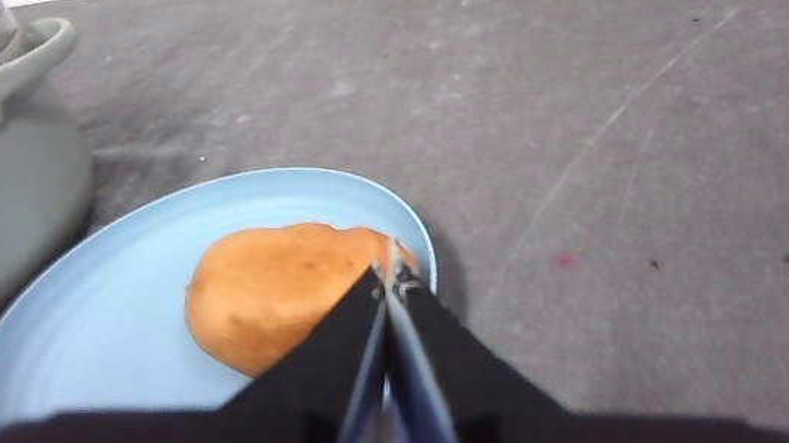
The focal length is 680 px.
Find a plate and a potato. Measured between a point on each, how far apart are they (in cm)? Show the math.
Plate: pixel (92, 325), depth ≈ 32.4 cm
Potato: pixel (272, 295), depth ≈ 24.7 cm
Gap across the image ≈ 10.3 cm
Depth gap = 32.4 - 24.7 = 7.7 cm
Total distance = sqrt(gap across the image^2 + depth gap^2) = sqrt(10.3^2 + 7.7^2) = 12.9 cm
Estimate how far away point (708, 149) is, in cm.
34.9
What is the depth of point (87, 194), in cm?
38.8
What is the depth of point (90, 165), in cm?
40.1
